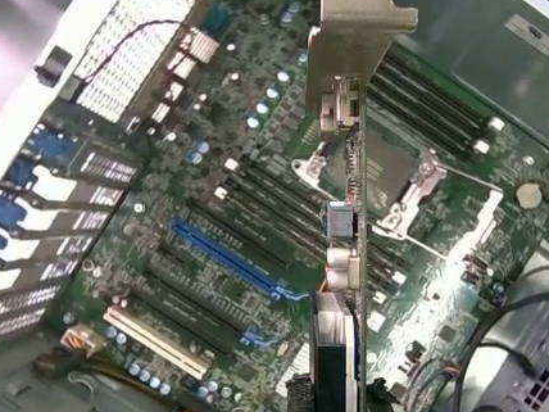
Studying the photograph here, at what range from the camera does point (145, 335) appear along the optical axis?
0.381m

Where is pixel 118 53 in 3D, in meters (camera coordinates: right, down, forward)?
(-0.090, -0.088, 0.307)

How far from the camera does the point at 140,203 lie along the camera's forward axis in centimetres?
39.7

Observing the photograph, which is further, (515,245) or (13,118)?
(515,245)

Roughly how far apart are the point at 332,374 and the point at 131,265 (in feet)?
0.953

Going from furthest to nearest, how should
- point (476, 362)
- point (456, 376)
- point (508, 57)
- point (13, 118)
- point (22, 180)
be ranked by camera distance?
point (476, 362)
point (456, 376)
point (508, 57)
point (22, 180)
point (13, 118)

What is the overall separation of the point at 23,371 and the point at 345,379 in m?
0.274

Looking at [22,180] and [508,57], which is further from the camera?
[508,57]

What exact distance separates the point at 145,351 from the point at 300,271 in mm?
134

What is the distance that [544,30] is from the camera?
0.262 metres

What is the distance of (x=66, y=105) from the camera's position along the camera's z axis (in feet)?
0.876

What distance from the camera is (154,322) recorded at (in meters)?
0.391

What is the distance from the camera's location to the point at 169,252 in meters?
0.384

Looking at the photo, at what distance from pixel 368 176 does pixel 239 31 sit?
0.148 metres

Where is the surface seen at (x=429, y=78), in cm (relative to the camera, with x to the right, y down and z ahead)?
(11.8, -9.7, 38.4)

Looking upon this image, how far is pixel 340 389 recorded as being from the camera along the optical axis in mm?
131

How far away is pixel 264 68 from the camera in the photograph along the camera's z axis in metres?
0.395

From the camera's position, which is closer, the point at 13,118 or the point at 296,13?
the point at 13,118

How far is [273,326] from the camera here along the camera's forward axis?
1.262 feet

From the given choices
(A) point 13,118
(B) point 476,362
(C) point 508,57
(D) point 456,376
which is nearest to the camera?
(A) point 13,118

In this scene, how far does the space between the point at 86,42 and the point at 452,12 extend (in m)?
0.207

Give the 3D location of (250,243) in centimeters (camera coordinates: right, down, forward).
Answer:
(-1.7, 2.8, 38.1)

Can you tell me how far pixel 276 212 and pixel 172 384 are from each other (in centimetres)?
15.5
